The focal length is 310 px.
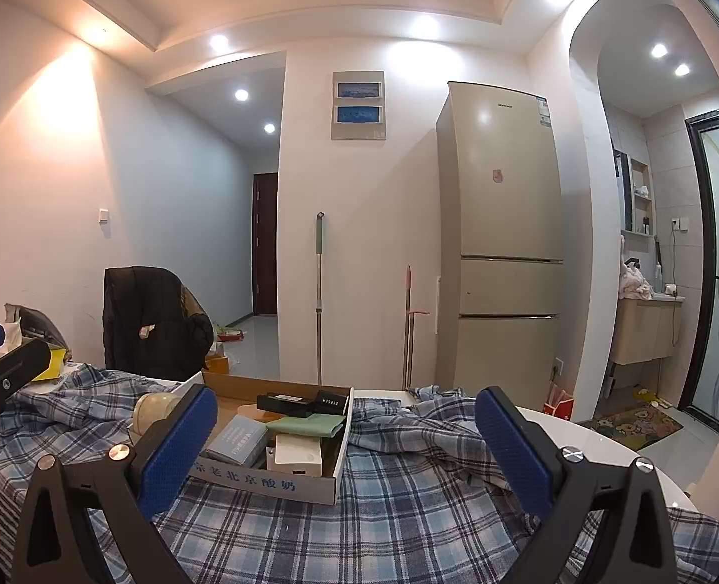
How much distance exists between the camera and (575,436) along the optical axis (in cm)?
31.0

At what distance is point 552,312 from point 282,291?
144.7 cm

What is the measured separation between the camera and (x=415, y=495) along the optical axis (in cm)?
24.8

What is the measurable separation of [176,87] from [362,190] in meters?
1.867

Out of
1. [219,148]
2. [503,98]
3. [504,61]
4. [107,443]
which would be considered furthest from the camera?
[219,148]

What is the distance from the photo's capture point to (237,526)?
0.190m

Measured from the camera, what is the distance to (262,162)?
4.177 m

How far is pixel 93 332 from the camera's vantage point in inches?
56.86

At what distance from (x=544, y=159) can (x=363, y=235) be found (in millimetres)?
1040

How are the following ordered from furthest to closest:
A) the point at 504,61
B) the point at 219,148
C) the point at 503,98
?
the point at 219,148 → the point at 504,61 → the point at 503,98

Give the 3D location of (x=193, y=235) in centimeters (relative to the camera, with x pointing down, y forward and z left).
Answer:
(-58.6, 277.2, 168.8)

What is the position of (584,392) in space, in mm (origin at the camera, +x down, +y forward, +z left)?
(552, 1312, -1273)

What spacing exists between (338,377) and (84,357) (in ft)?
5.524

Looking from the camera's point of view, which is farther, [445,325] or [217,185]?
[217,185]

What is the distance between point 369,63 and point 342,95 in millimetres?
309

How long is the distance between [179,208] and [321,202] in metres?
1.693

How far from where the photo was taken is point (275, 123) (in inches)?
118.47

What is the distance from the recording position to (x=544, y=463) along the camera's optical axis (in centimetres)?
6.2

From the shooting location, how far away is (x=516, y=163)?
113.2 cm

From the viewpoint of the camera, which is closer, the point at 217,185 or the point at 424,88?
the point at 424,88

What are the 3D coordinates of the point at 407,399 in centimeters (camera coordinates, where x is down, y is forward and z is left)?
(17.2, 46.8, -7.8)

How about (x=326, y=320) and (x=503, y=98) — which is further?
(x=326, y=320)

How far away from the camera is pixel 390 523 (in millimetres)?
211
